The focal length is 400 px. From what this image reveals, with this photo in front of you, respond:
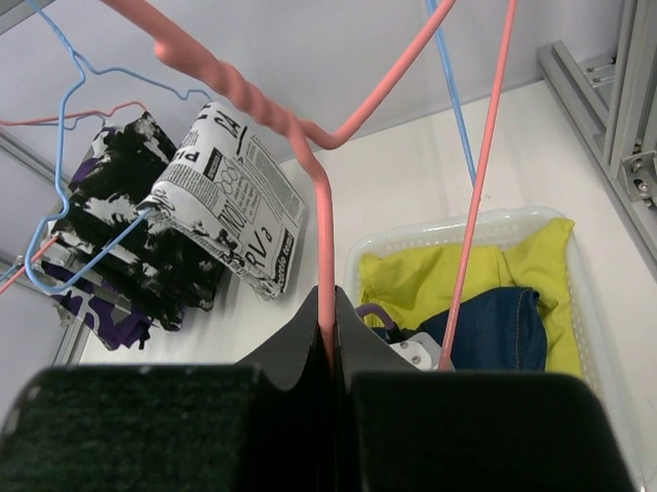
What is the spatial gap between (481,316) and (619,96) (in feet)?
0.929

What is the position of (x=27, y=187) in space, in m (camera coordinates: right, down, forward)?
(-0.693, -0.139, 0.898)

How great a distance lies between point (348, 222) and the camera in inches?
27.88

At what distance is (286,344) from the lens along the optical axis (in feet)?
0.303

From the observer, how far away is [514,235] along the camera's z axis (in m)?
0.471

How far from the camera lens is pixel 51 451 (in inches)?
1.21

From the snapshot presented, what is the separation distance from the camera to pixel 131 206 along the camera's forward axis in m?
0.554

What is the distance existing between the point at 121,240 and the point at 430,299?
1.349 ft

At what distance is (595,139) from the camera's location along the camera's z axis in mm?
543

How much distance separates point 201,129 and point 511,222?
401 millimetres

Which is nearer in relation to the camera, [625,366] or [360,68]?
[625,366]

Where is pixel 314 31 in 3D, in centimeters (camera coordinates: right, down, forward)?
(-3.1, -36.3, 66.5)

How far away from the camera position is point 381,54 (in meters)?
0.695

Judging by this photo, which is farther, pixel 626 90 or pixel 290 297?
pixel 290 297

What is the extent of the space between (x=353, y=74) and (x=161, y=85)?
1.186ft

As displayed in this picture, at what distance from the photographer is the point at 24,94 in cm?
78.1

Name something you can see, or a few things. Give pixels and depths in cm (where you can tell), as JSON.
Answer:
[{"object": "yellow-green trousers", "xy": [411, 282], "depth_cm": 49.3}, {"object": "pink hanger", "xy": [324, 205]}, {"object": "white basket", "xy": [601, 339], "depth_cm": 36.3}]

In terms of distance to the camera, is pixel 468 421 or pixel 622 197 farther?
pixel 622 197
